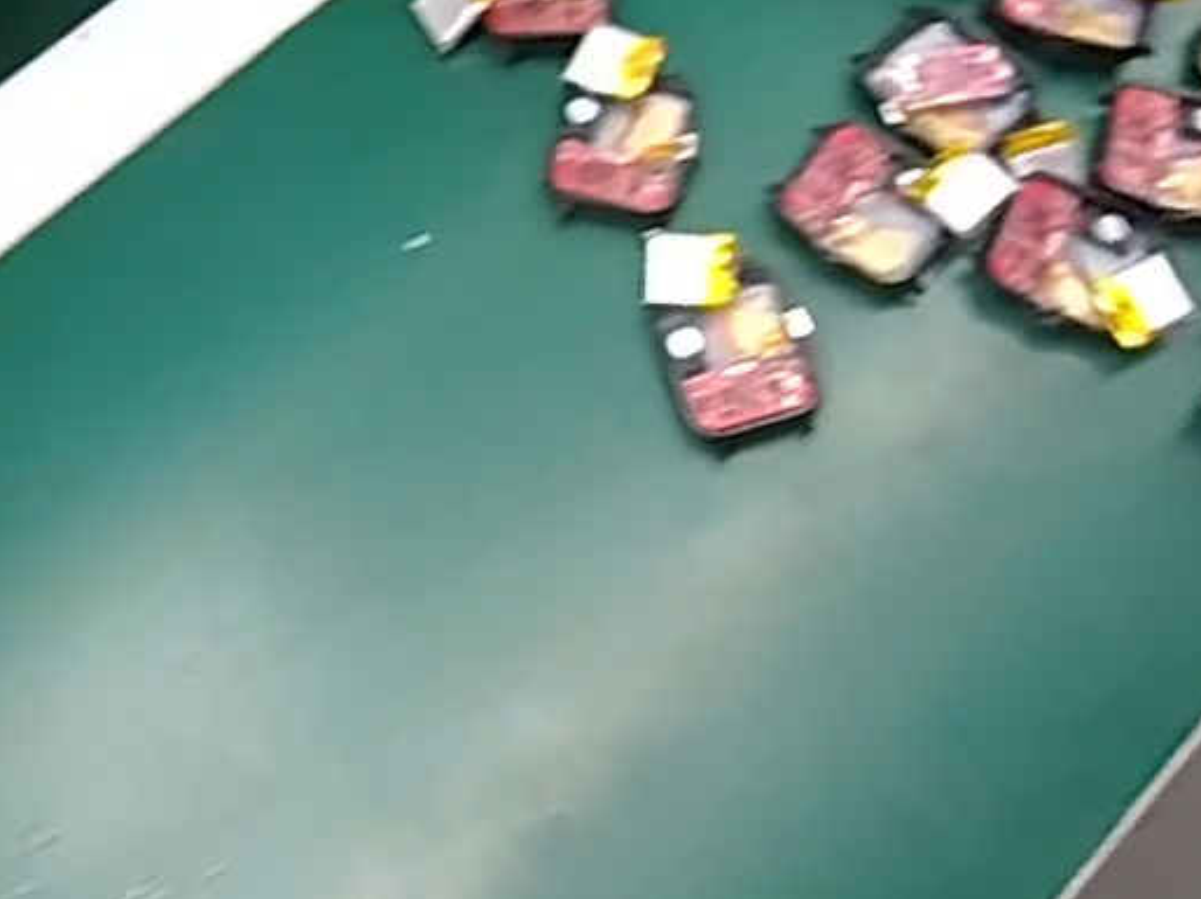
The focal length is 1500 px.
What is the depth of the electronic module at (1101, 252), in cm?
39.0
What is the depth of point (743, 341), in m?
0.375
